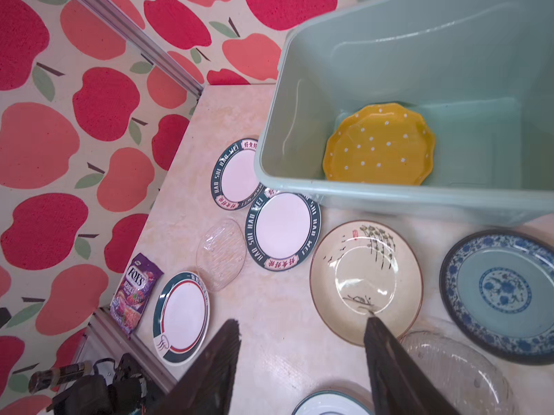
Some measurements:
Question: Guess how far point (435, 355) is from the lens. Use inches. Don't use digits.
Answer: twelve inches

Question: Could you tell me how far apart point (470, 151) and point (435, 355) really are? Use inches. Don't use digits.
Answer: twelve inches

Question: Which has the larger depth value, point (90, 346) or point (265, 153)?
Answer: point (90, 346)

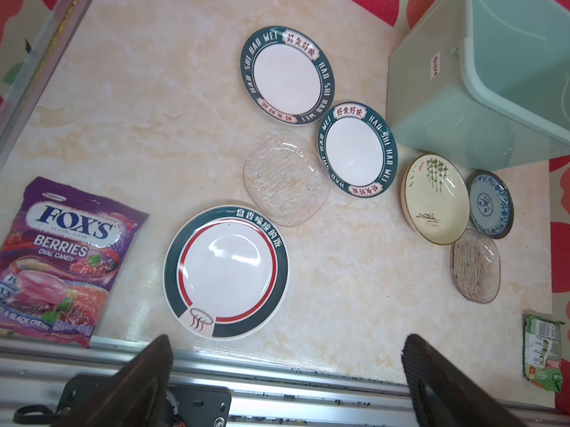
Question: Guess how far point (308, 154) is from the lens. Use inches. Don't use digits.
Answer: seventeen inches

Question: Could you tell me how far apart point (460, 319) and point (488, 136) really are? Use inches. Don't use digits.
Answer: fourteen inches

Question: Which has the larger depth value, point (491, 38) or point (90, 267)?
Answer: point (491, 38)

